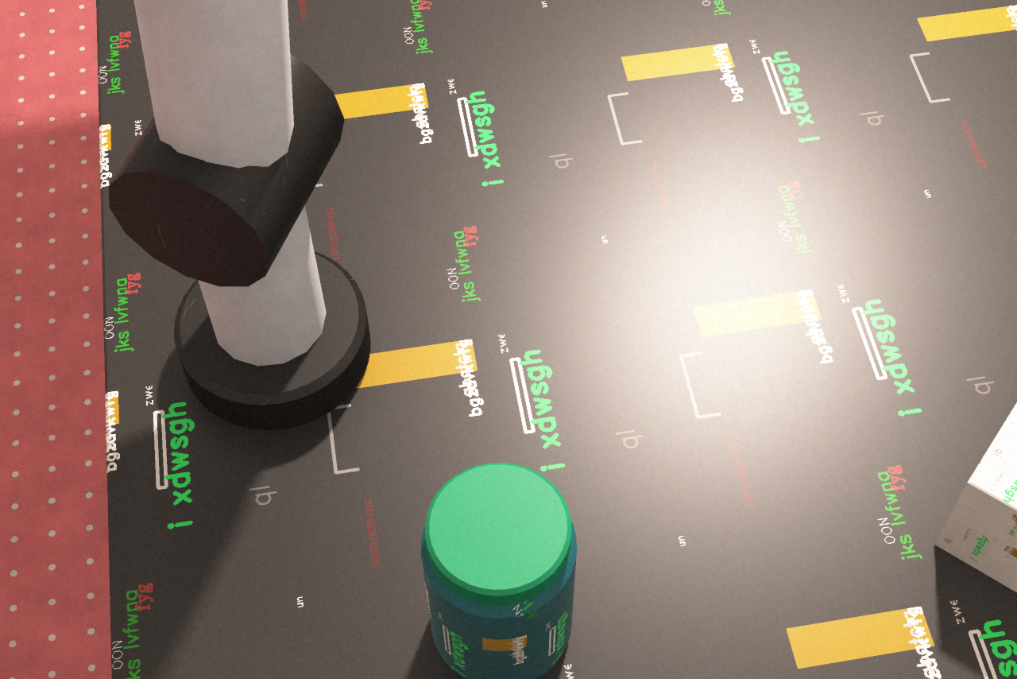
distance from camera to the jar at 500,572? -> 64.7 centimetres
I want to know how far the jar at 500,572 is from the surface at 977,544. -> 26.3 centimetres
Of the surface at 964,108 and the surface at 412,563, which lies nearer to the camera? -> the surface at 412,563
Between the surface at 28,376 and the surface at 977,544, what's closest to the camera? -> the surface at 977,544
How far is the surface at 744,503 from me, looking through this camera? -> 79.0 centimetres
What distance separates the surface at 412,563 from the surface at 744,503? -> 17.9 centimetres
